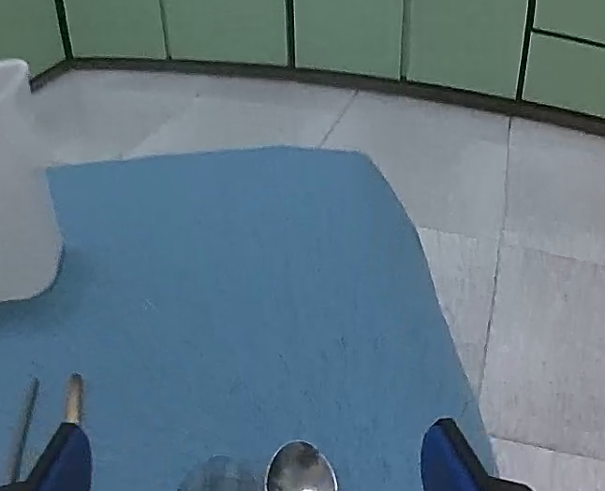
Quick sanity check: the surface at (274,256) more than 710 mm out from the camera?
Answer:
no
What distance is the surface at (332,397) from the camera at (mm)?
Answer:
255
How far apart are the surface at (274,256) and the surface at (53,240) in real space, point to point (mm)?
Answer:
130
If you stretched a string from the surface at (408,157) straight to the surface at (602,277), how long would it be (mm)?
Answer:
594
